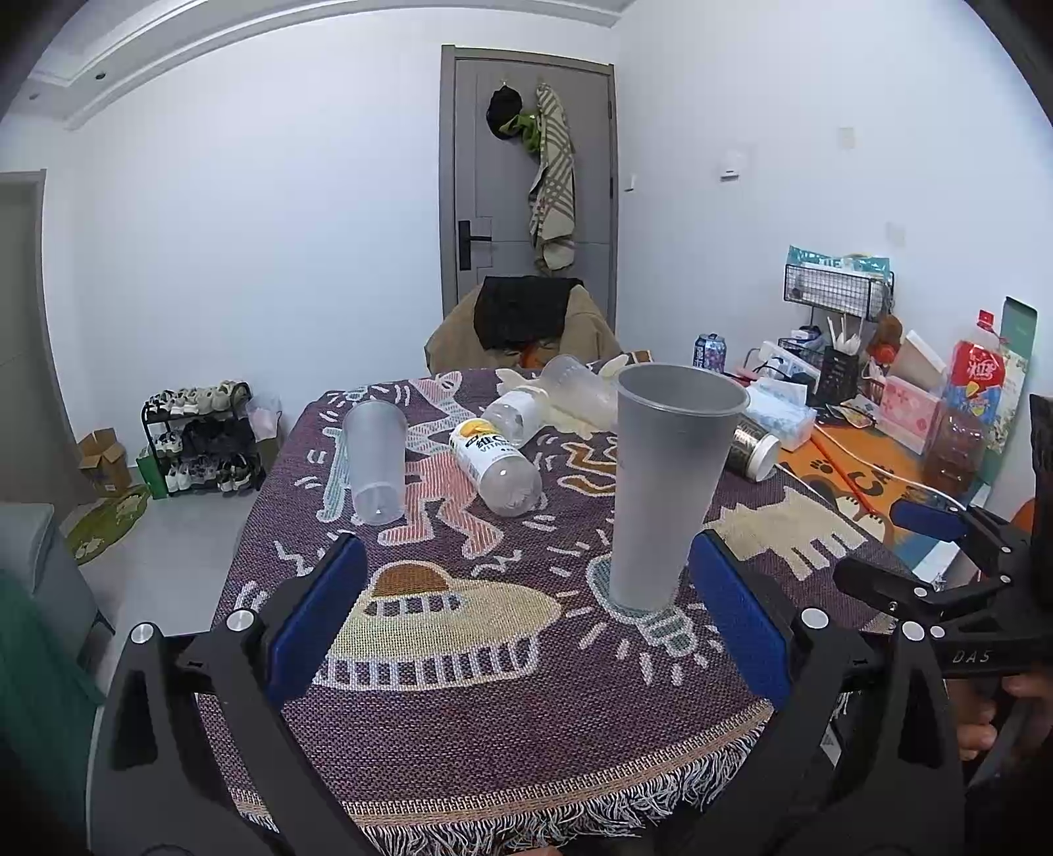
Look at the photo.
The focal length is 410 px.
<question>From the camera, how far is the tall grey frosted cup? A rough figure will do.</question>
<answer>234mm.</answer>
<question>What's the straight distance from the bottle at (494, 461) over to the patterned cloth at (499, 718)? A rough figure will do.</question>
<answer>249mm.</answer>
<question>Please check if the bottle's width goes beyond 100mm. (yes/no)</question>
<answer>No.</answer>
